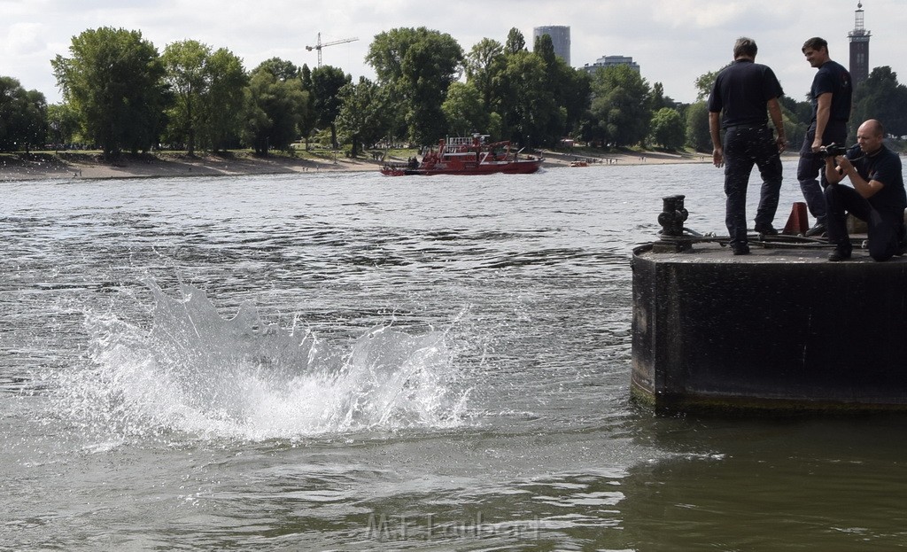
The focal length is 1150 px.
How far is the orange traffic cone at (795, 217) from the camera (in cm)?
1231.2
